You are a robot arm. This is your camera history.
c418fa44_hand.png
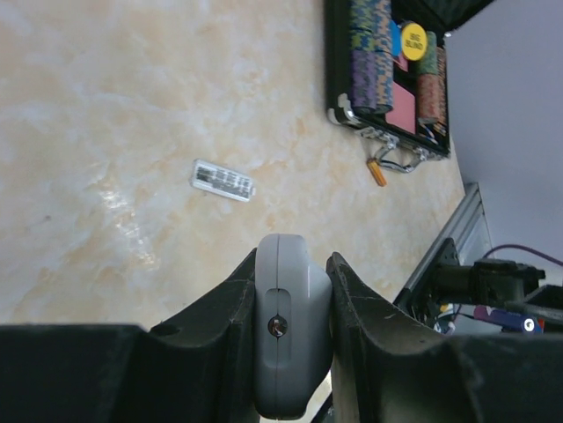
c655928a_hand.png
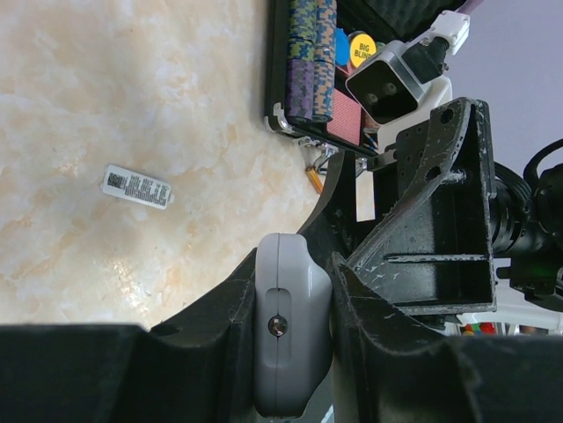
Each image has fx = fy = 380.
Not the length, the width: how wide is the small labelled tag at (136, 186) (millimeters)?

The small labelled tag at (136, 186): about 24 mm.

